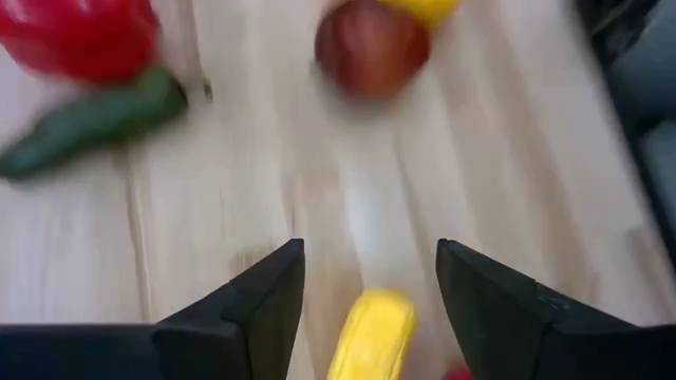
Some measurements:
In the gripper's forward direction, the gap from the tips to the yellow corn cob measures 6 cm.
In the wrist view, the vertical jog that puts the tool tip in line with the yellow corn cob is 9 cm down.
